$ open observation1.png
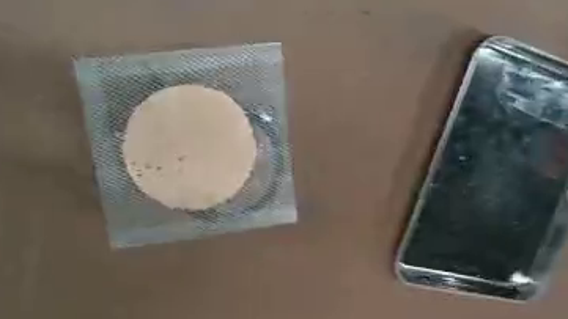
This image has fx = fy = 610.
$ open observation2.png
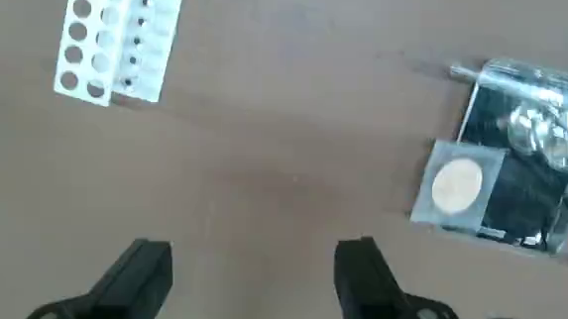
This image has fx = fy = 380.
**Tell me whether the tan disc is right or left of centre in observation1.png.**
left

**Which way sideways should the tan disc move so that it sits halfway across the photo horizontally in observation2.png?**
left

